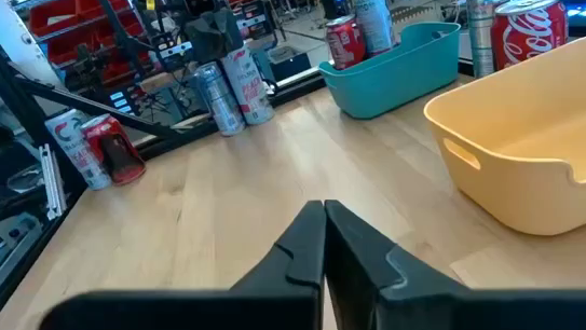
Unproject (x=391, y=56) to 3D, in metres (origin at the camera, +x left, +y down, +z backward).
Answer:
(-0.173, -0.191, -0.612)

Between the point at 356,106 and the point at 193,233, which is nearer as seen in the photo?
the point at 193,233

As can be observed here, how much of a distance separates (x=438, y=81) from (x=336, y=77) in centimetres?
15.4

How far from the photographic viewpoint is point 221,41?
52.2 cm

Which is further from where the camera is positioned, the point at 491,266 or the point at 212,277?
the point at 212,277

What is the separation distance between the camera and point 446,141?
29.4 centimetres

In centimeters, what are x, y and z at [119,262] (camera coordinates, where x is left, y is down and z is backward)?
(21.3, 11.9, -42.9)

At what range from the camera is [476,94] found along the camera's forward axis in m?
0.33

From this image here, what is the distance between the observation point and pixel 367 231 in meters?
0.08

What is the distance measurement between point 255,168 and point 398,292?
47.0cm

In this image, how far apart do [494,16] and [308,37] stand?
4.84 meters

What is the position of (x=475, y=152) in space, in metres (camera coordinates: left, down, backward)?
(-0.128, -0.009, -0.245)

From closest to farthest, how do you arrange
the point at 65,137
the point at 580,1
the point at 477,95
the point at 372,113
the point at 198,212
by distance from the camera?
the point at 477,95, the point at 198,212, the point at 372,113, the point at 65,137, the point at 580,1

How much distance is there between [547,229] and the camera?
242 millimetres

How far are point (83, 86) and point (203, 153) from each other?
5.668 ft

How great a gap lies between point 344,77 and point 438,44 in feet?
0.45

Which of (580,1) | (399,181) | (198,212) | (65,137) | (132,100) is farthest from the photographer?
(580,1)

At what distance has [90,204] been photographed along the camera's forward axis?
63.6 centimetres

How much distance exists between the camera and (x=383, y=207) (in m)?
0.35

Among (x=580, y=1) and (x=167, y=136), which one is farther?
(x=580, y=1)

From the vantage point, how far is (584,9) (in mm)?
2552

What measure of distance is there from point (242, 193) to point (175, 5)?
0.33 meters

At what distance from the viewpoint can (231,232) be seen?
40.1 cm
